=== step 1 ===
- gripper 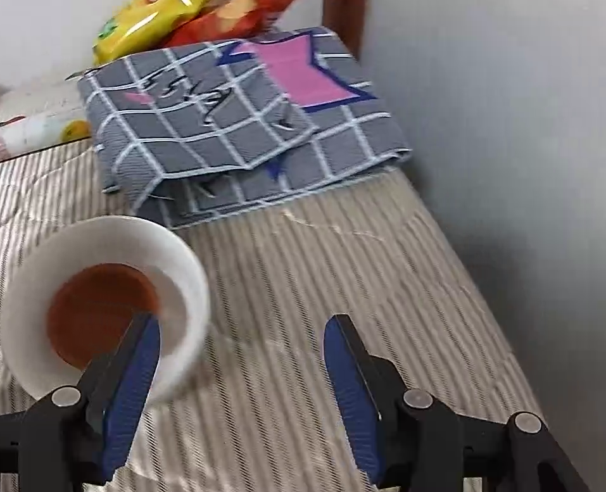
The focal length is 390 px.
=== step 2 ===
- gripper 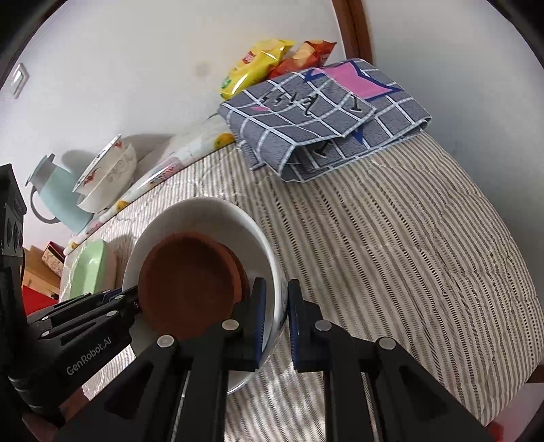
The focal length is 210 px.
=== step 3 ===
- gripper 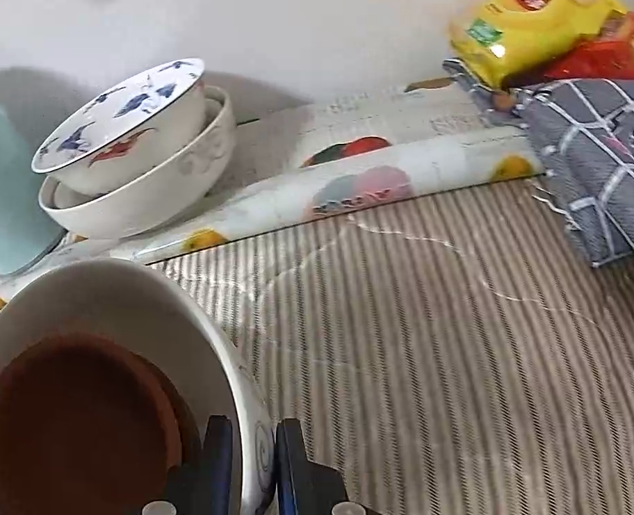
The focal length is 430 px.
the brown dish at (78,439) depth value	111 mm.
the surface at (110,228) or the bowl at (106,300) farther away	The surface at (110,228).
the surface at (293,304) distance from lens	287 mm.
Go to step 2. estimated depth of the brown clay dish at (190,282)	128 mm.
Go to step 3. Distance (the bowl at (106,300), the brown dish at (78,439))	48 mm.
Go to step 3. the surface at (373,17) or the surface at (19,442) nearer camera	The surface at (19,442).
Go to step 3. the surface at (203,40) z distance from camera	399 mm.
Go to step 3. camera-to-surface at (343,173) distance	320 mm.
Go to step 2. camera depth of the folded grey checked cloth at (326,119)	242 mm.
